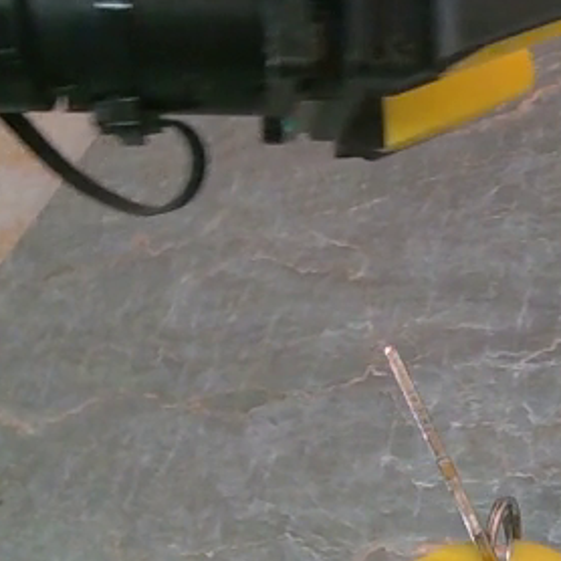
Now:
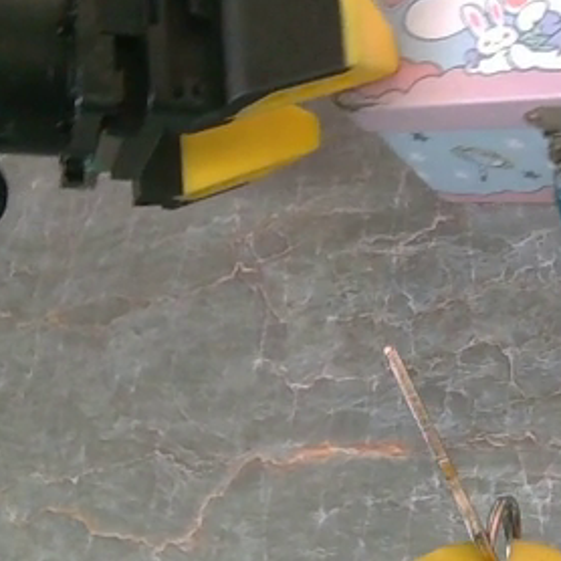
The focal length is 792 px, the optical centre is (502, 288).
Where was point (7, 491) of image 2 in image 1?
[146, 559]
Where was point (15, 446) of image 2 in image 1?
[155, 519]
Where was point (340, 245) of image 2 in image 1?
[465, 357]
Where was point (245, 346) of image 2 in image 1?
[373, 443]
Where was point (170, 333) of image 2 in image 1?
[304, 426]
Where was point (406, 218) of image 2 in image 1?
[528, 338]
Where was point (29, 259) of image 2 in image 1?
[176, 347]
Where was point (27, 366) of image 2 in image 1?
[169, 445]
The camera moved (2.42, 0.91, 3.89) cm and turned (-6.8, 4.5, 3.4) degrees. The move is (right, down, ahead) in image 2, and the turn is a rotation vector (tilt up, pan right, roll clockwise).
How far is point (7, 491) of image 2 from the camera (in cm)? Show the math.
In image 1: (146, 559)
Lens distortion: too large to triangulate
Depth by eye: about 37.7 cm
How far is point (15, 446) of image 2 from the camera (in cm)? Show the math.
In image 1: (155, 519)
Lens distortion: too large to triangulate
Depth by eye: about 38.6 cm
